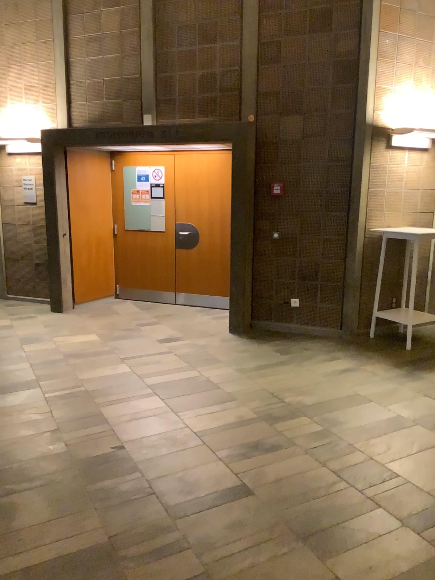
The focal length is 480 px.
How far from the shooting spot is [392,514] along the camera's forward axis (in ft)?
7.62

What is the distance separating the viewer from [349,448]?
2918 mm

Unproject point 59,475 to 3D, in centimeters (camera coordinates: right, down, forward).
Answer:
(-85, 103, 259)

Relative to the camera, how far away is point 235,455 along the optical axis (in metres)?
2.83

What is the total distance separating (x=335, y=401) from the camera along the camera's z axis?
11.8 feet

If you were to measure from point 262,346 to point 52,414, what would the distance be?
2251 mm

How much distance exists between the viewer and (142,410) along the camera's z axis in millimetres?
3389

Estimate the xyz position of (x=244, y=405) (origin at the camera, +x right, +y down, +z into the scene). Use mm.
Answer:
(205, 888, 3502)

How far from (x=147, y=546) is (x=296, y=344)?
311 cm

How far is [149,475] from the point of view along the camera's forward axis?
102 inches

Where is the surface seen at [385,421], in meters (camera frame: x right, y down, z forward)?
(1.15, 0.94, 3.29)

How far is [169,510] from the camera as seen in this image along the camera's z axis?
2.32 metres

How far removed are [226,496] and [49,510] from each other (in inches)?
33.9

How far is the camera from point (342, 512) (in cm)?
234

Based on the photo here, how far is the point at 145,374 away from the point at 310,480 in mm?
1881

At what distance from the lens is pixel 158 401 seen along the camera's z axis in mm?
3543
